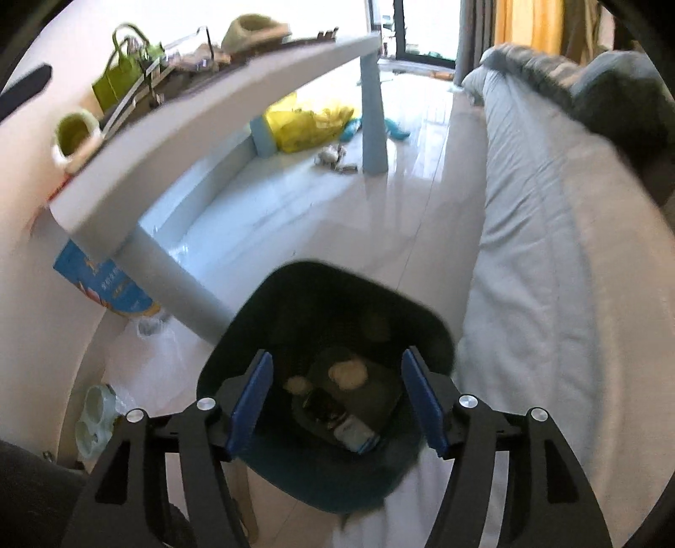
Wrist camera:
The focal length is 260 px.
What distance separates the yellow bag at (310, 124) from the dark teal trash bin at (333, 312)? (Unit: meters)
About 0.779 meters.
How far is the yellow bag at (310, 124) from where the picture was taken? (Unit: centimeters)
It's 82.3 centimeters away.
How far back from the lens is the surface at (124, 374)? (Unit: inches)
20.2 inches or so.
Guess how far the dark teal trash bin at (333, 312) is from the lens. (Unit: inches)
About 14.6 inches.
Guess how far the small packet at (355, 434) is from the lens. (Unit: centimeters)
Somewhere near 40.6 centimeters.
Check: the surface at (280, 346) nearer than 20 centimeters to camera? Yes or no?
no
